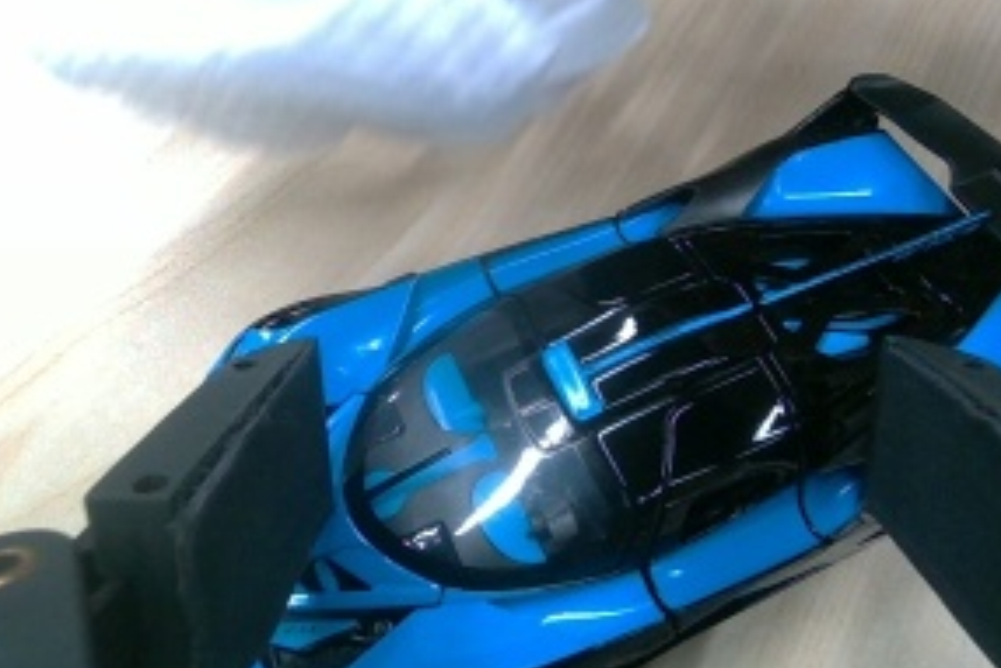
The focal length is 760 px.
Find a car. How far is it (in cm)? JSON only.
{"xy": [600, 386], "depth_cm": 9.9}
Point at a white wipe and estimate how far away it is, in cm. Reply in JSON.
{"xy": [285, 33], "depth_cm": 10.5}
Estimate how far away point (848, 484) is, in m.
0.103
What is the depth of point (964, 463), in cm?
7.4
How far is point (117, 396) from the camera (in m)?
0.133
